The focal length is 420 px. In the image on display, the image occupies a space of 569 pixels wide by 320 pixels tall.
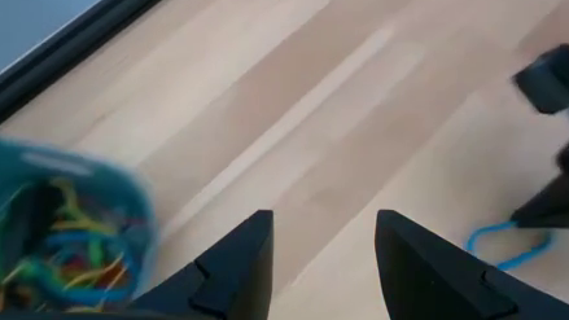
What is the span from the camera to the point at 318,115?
1.098 feet

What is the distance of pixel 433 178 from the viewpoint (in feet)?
1.077

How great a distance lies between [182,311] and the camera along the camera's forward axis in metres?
0.058

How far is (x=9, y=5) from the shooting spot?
1.222 metres

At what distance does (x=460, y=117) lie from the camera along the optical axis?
343 millimetres

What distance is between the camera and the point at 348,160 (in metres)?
0.327

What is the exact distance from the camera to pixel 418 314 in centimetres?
8.0

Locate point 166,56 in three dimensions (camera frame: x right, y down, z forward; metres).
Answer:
(-0.096, -0.084, 0.338)

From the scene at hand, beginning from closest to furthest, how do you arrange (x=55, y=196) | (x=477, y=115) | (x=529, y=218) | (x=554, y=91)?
(x=554, y=91), (x=55, y=196), (x=529, y=218), (x=477, y=115)

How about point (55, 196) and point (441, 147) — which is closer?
point (55, 196)

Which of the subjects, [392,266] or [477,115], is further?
[477,115]

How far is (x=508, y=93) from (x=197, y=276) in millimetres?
355

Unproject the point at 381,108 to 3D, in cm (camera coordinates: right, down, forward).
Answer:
(7.8, -4.2, 34.0)

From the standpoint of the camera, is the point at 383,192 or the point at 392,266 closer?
the point at 392,266

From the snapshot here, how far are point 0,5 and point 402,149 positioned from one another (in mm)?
1375

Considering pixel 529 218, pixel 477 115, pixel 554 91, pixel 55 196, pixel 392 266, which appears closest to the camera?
pixel 392 266

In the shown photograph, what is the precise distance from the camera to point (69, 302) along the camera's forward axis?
10.12 inches

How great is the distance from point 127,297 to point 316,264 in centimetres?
13.1

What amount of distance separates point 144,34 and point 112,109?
0.070 m

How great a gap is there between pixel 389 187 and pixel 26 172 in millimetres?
259

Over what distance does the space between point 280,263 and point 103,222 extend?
0.424 feet

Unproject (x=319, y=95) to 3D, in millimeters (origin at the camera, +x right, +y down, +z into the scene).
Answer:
(28, -52, 339)

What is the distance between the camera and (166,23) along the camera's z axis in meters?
0.346
